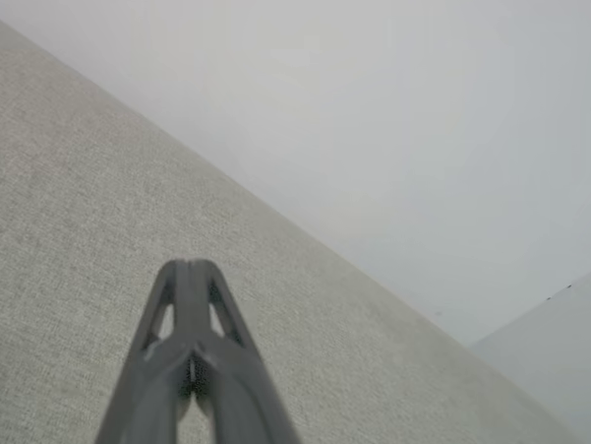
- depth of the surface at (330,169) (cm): 69
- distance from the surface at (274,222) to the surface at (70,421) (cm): 29
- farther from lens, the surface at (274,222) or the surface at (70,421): surface at (274,222)
